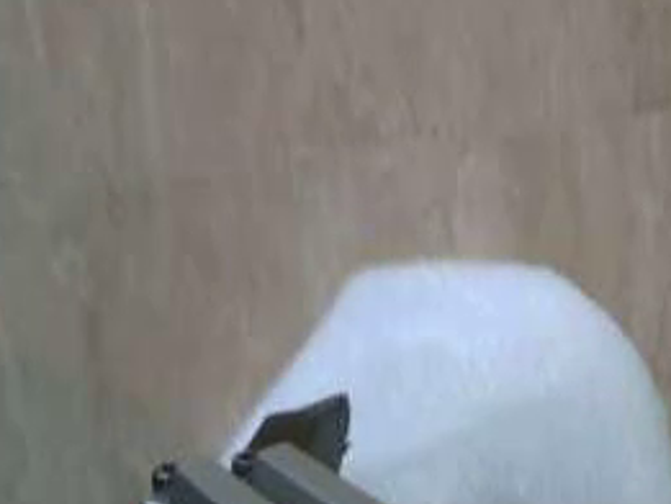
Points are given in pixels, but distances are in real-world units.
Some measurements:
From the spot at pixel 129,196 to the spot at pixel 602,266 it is 9.5 inches.
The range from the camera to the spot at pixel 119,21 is 16.1 inches.
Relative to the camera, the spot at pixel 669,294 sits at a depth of 17.1 inches.
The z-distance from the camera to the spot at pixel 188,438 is 17.9 inches.
